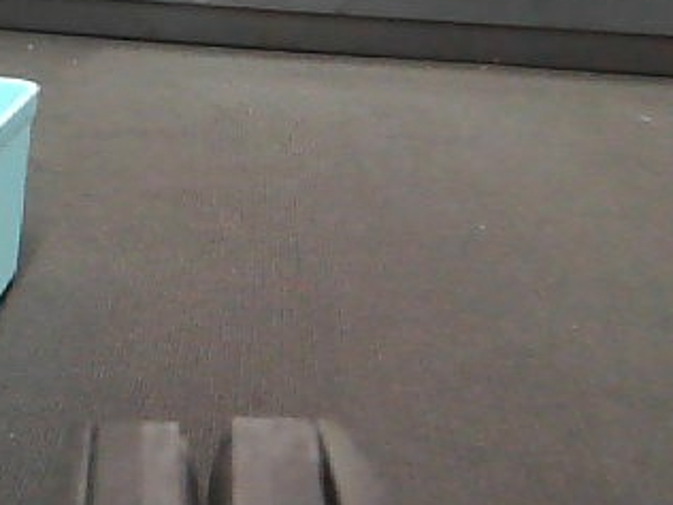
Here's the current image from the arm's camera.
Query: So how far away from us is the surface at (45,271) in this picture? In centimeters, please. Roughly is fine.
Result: 54
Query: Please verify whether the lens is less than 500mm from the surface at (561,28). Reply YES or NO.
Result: NO
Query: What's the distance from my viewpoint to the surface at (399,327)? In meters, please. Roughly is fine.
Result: 0.53
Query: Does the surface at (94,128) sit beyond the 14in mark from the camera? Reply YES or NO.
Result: YES
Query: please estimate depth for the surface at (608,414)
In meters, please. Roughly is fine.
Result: 0.48
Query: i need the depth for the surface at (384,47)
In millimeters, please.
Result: 1108
